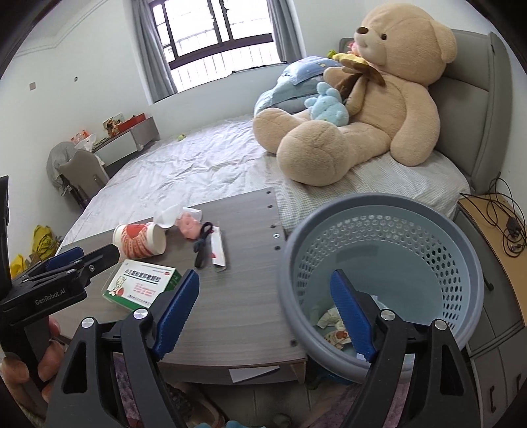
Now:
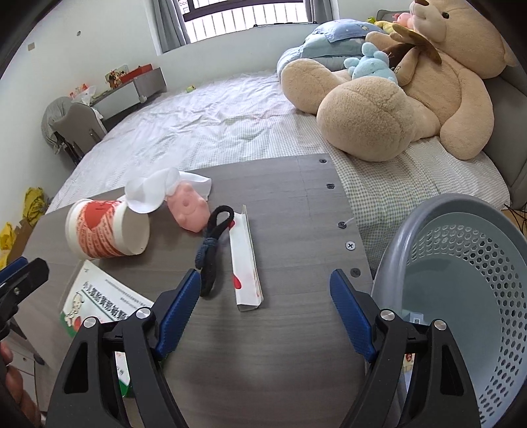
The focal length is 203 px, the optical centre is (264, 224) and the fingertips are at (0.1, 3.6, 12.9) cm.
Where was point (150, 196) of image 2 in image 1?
[167, 220]
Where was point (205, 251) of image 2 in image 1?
[198, 244]
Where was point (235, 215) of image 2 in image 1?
[214, 227]
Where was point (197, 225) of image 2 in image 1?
[194, 235]
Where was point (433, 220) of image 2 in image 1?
[332, 216]
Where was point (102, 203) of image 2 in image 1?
[137, 225]
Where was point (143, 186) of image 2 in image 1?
[162, 215]
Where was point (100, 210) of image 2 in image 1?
[138, 228]
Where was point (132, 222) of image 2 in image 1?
[158, 234]
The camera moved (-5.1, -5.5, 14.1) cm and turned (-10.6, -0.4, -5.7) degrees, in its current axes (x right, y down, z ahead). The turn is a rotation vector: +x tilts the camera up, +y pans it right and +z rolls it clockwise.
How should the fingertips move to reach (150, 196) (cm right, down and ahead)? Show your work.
Same point in image 1: (167, 220)
Lens distortion: significant, but it mostly cancels in the depth
Without the rotation = (167, 220) rotated by (10.6, 0.4, 5.7) degrees = (169, 172)
Disparity in y = 172 - 196 = -24 px
Pixels from centre = 172 - 224 = -52 px
Depth = (focal length · move down - pixels from centre · move ahead) / disparity = (203 · (-5.5) - (-52) · 14.1) / (-24) = (-1116.5 - (-733.2)) / (-24) = -383.3 / (-24) = 16.0 cm
Right of the camera ≈ -10.2 cm
Down from the camera ≈ -2.6 cm
Offset = (right, down, depth) - fingertips = (-10.2, -2.6, 16.0) - (0.1, 3.6, 12.9) = (-10.3, -6.2, 3.1) cm
Between the fingers? no
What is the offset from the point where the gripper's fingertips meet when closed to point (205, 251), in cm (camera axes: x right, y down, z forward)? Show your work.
Same point in image 1: (198, 244)
Lens distortion: small
Without the rotation = (198, 244) rotated by (10.6, 0.4, 5.7) degrees = (200, 200)
Disparity in y = 200 - 251 = -51 px
Pixels from centre = 200 - 224 = -24 px
Depth = (focal length · move down - pixels from centre · move ahead) / disparity = (203 · (-5.5) - (-24) · 14.1) / (-51) = (-1116.5 - (-338.4)) / (-51) = -778.1 / (-51) = 15.3 cm
Right of the camera ≈ -4.6 cm
Down from the camera ≈ 2.1 cm
Offset = (right, down, depth) - fingertips = (-4.6, 2.1, 15.3) - (0.1, 3.6, 12.9) = (-4.7, -1.5, 2.4) cm
Between the fingers? no
